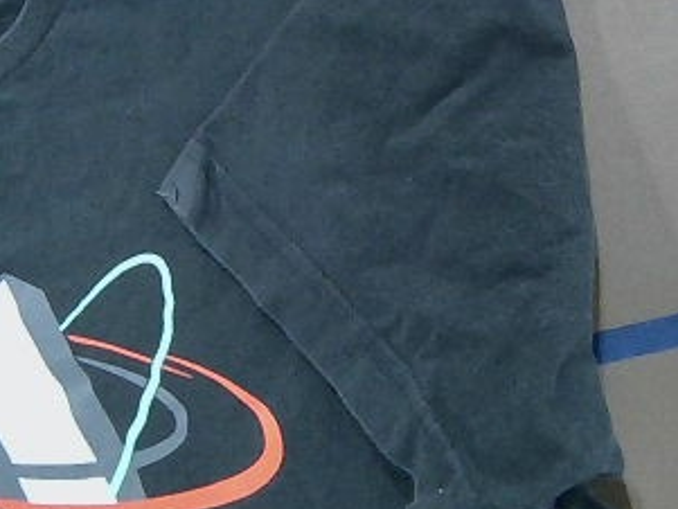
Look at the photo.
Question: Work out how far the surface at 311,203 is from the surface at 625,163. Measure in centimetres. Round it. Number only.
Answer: 10

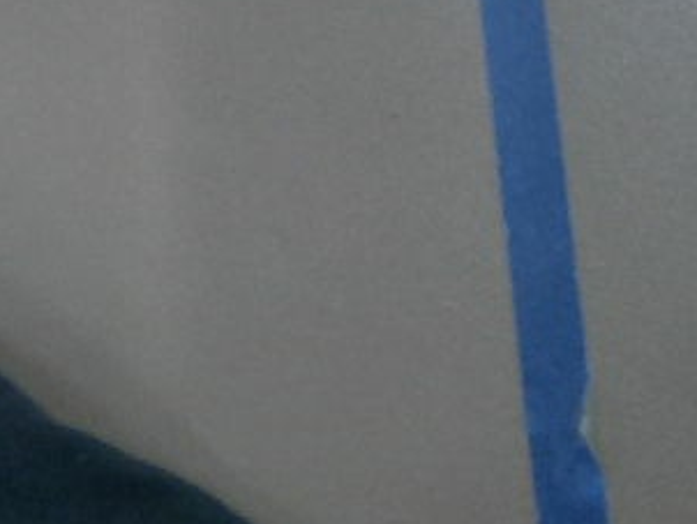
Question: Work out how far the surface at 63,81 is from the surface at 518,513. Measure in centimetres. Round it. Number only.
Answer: 11

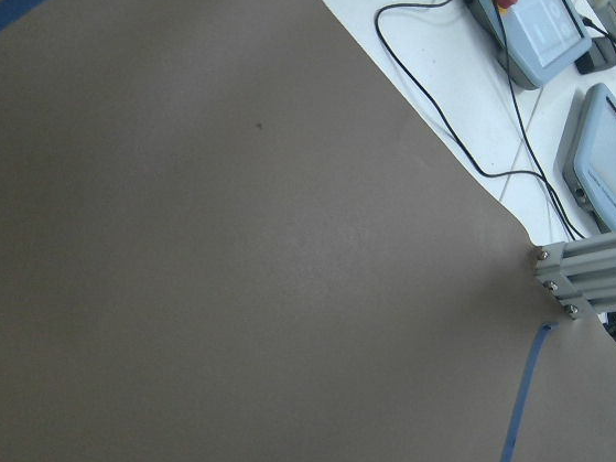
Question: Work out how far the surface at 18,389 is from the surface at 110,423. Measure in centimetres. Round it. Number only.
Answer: 4

